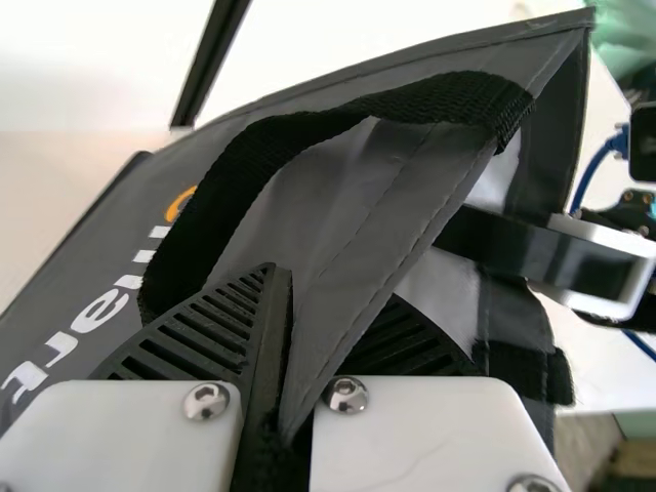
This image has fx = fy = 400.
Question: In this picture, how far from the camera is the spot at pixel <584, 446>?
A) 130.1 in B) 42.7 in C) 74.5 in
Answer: C)

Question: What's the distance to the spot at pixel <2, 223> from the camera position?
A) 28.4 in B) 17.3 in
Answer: B)

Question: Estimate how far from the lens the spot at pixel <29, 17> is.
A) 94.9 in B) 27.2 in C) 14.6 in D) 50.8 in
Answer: C)

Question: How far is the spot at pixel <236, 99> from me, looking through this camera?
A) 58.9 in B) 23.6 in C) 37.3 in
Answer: B)

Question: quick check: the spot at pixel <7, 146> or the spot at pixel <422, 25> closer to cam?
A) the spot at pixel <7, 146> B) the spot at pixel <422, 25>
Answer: A)

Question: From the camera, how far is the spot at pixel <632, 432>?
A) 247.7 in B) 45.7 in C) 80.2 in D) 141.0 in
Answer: C)

